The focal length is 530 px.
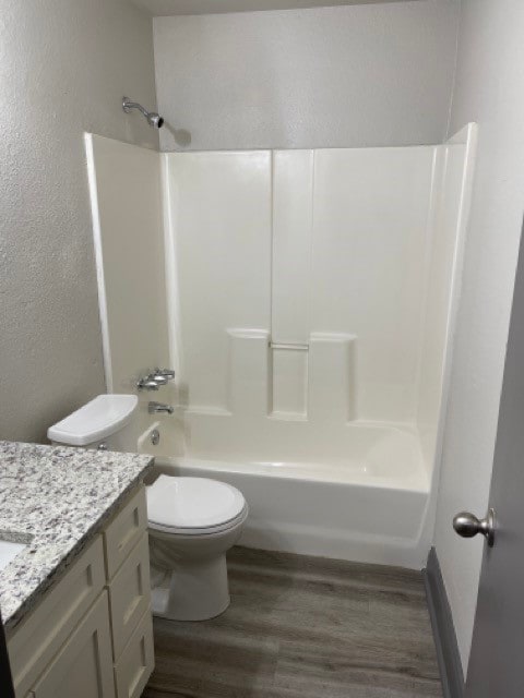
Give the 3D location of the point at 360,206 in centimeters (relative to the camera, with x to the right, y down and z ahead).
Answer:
(50, -72, 268)

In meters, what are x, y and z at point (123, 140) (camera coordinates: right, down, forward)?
(-0.62, -0.93, 2.38)

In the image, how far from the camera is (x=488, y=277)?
164 cm

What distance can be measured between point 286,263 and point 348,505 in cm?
126

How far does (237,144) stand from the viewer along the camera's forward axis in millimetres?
2734

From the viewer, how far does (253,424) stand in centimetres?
300

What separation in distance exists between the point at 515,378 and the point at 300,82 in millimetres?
2200

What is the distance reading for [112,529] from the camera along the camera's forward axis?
53.2 inches

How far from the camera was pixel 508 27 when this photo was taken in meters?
1.53

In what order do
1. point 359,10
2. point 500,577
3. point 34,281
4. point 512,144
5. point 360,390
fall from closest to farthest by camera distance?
point 500,577
point 512,144
point 34,281
point 359,10
point 360,390

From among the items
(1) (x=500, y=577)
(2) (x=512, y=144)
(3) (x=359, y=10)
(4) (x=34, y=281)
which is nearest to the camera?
(1) (x=500, y=577)

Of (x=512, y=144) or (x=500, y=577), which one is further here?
(x=512, y=144)

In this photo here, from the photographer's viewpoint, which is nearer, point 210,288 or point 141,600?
point 141,600

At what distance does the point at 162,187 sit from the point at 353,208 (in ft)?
3.31

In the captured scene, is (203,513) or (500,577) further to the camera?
(203,513)

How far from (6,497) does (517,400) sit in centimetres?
118

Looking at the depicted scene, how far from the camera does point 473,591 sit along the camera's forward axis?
5.26 feet

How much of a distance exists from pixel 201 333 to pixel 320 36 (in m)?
1.59

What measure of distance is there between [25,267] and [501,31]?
167 cm

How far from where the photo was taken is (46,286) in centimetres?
189

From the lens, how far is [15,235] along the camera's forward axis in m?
1.72

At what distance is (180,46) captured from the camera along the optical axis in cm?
265

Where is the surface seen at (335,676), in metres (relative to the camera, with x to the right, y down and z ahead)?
(0.25, 1.13, 1.83)
